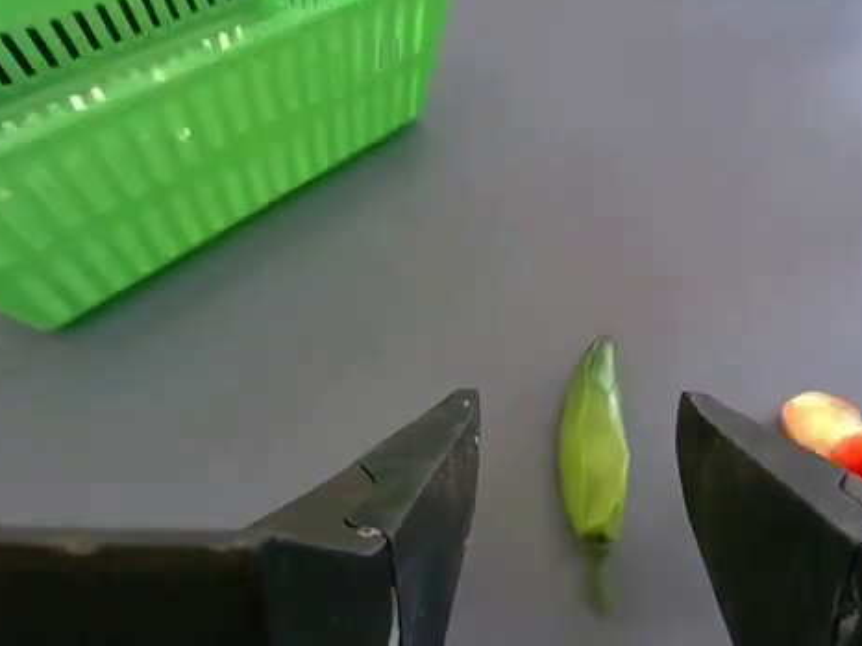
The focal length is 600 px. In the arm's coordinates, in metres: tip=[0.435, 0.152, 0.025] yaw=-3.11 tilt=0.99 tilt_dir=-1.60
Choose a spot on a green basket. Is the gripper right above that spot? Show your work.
Green basket: pixel (137, 106)
Where the gripper would land: (543, 486)
Error right in the image ≈ -0.084 m
Error up in the image ≈ 0.052 m
Image right, in the arm's axes = (cos(yaw), sin(yaw)) = (cos(-3.11), sin(-3.11)) = (-1.000, -0.032)
Image up, in the arm's axes = (-sin(yaw), cos(yaw)) = (0.032, -1.000)
Move = error right × image right + error up × image up = -0.084 × (-1.000, -0.032) + 0.052 × (0.032, -1.000) = (0.086, -0.049) m
Goal = tip + move = (0.435, 0.152) + (0.086, -0.049) = (0.521, 0.103) m
Length of the move = √(0.086² + (-0.049)²) = 0.099 m
Lined up (within 0.02 m)? 0.099 ≥ 0.02, so no
